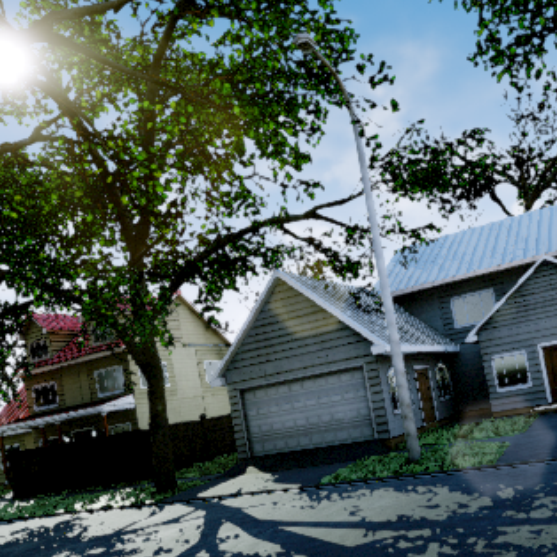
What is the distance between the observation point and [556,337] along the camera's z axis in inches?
754

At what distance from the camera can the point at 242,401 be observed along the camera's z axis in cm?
2063

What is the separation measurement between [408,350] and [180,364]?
18.0 m

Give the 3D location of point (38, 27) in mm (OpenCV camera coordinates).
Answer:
(-4239, -4496, 12468)

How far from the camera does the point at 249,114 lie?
13.1m

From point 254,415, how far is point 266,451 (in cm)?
134

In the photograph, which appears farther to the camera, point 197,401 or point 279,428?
point 197,401

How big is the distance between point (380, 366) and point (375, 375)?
1.16 feet

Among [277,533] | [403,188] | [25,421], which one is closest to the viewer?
[277,533]

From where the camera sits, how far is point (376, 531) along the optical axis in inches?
307

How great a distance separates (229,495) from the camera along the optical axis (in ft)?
49.0

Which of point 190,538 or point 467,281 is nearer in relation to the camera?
point 190,538

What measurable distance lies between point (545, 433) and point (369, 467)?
4.85m

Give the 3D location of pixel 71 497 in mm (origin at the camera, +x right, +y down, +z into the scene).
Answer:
(-7378, 8142, 21712)

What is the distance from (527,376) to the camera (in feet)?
64.3

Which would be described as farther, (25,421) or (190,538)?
(25,421)

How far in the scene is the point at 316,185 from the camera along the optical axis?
698 inches

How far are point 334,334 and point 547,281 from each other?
8225 millimetres

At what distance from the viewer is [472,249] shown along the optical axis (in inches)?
1028

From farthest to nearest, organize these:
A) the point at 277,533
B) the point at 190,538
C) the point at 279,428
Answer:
1. the point at 279,428
2. the point at 190,538
3. the point at 277,533

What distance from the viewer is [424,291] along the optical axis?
2534 centimetres

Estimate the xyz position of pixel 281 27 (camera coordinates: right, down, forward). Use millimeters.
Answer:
(248, -5925, 15008)

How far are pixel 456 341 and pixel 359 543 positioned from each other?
18.2 meters
